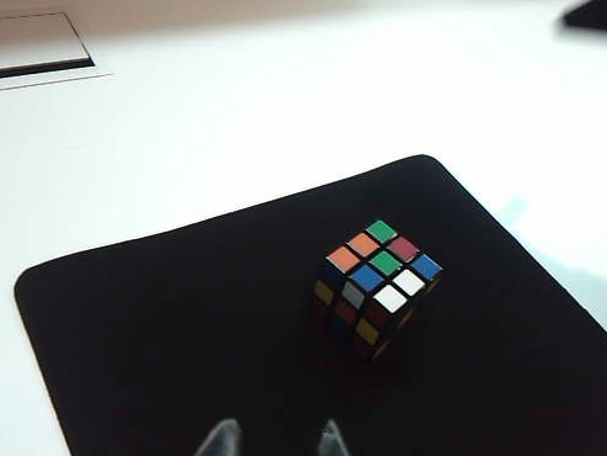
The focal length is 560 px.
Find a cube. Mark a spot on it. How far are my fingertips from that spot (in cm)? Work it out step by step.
Where the fingertips would meet: pixel (279, 446), depth: about 9.5 cm
Cube: pixel (371, 285), depth: about 33.8 cm
Ahead = object depth - fingertip depth = 33.8 - 9.5 = 24.3 cm
Right of the fingertips: about 3.2 cm
Down from the fingertips: about 0.0 cm
Total distance = sqrt(ahead^2 + right^2 + down^2) = sqrt(24.3^2 + 3.2^2 + 0.0^2) = 24.5 cm
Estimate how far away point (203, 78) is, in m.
0.540
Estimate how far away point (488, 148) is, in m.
0.570
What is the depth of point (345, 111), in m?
0.556
